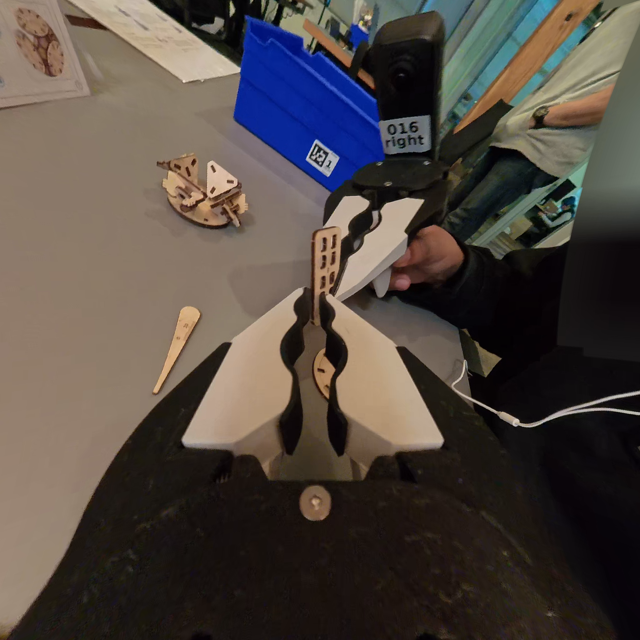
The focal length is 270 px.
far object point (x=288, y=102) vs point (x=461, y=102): point (x=461, y=102)
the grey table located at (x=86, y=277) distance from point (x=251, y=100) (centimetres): 33.3
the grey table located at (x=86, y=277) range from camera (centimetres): 15.6
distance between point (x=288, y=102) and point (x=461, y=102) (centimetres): 562.0
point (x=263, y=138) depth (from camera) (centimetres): 38.3
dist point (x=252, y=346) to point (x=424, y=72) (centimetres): 20.7
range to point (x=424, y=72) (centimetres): 17.2
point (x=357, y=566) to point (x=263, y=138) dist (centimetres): 46.1
